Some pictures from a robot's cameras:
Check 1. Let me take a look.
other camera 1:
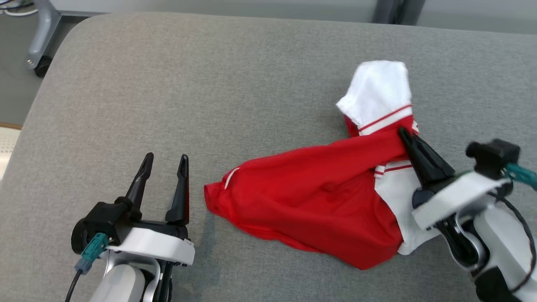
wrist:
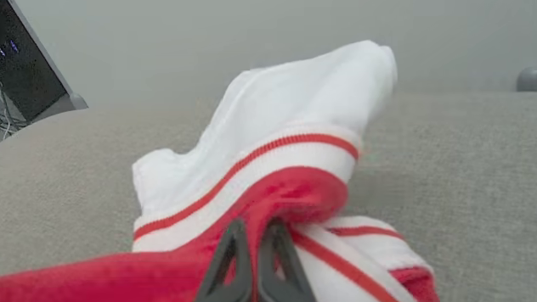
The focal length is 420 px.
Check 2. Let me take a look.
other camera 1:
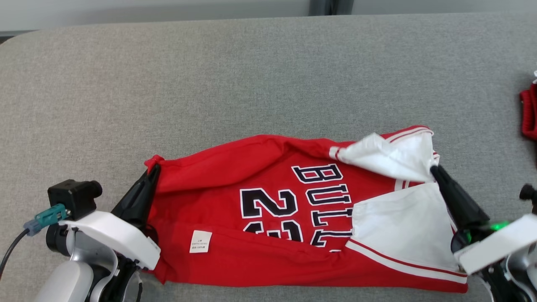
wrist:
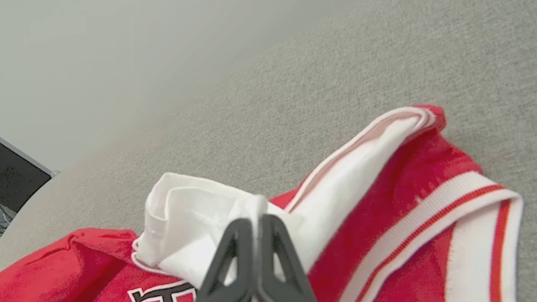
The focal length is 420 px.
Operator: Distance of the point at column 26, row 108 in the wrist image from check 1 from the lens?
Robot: About 154.4 cm from the camera.
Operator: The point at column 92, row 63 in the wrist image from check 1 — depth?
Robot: About 95.4 cm.
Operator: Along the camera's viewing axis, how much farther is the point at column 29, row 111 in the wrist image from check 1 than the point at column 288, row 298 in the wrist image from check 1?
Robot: Approximately 147.3 cm.
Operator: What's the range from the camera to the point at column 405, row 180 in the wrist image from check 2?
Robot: The depth is 18.1 cm.
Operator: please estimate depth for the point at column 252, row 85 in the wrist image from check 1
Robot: Looks like 16.5 cm.
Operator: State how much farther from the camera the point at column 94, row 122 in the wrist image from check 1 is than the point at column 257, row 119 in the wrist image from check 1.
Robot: 35.2 cm farther.
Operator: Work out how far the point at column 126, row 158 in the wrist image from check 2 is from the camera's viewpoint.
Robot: Estimated at 45.7 cm.
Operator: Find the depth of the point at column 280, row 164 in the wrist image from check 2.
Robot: I'd say 25.9 cm.
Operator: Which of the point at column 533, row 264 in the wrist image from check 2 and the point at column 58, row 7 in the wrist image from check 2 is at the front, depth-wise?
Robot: The point at column 533, row 264 in the wrist image from check 2 sits closer.
